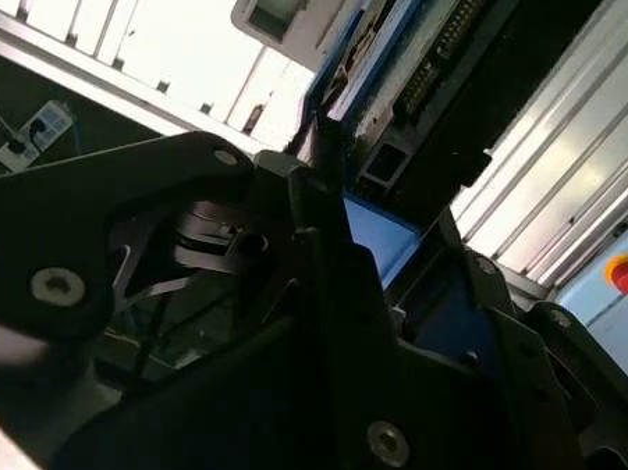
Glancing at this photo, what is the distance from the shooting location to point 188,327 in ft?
5.50

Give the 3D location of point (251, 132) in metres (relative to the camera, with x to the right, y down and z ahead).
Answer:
(-0.055, -0.091, 0.491)

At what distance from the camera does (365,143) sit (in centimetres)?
13.2

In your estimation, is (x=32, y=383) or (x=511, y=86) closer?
(x=32, y=383)

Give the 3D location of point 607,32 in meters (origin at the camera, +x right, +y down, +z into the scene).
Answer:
(0.240, -0.165, 0.430)

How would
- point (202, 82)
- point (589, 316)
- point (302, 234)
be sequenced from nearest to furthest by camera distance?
1. point (302, 234)
2. point (202, 82)
3. point (589, 316)

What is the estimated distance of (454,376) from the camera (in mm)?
93

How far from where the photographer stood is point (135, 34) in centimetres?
44.5

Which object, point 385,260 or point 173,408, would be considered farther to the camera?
point 385,260

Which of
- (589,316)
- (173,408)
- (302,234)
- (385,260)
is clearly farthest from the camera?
(589,316)

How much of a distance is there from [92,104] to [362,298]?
1395 millimetres

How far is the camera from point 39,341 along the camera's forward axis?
65mm

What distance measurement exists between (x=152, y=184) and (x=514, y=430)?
0.07 m

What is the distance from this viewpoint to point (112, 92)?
47.2 cm

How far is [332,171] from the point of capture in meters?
0.13

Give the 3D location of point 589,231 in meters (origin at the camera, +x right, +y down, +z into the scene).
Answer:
(0.275, -0.003, 0.538)

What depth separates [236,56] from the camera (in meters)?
0.45

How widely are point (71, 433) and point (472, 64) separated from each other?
9.7 cm

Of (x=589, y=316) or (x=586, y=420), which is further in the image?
(x=589, y=316)

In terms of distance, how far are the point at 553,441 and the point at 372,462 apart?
3.3 centimetres

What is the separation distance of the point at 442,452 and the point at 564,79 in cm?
45.3

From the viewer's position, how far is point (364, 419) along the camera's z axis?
6.9 centimetres

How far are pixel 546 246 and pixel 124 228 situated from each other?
530 mm
